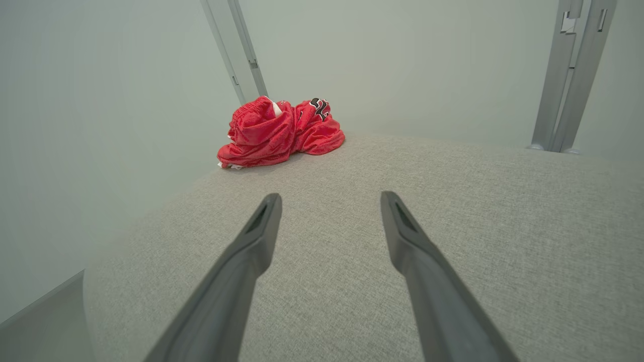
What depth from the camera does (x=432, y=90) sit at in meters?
0.65

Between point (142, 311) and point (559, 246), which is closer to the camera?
point (559, 246)

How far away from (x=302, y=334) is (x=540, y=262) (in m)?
0.19

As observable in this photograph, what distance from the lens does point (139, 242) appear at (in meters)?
0.35

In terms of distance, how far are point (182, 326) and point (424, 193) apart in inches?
10.47

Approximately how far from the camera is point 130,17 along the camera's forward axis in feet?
2.43

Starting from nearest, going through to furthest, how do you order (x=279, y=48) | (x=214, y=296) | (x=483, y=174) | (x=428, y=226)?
(x=214, y=296) → (x=428, y=226) → (x=483, y=174) → (x=279, y=48)

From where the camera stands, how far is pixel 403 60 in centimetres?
65.3

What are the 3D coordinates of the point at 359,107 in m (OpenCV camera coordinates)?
(0.126, -0.242, 0.825)

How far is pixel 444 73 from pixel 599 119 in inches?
12.48

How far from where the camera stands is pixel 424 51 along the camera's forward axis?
607mm

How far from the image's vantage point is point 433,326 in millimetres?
61

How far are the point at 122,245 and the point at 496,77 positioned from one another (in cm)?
77.5

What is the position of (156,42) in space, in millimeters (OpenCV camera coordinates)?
(-550, -458, 806)

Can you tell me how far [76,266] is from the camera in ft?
2.52

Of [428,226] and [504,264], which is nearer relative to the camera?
[504,264]

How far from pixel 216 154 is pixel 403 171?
88.8 cm

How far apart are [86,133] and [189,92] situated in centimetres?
34.3

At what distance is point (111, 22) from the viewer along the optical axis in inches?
28.01

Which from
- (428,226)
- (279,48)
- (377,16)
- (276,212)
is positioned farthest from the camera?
(279,48)

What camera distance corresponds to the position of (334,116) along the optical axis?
912 millimetres

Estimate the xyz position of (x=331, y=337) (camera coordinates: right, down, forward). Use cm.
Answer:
(0.7, 11.3, 17.7)

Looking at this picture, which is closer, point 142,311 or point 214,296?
point 214,296
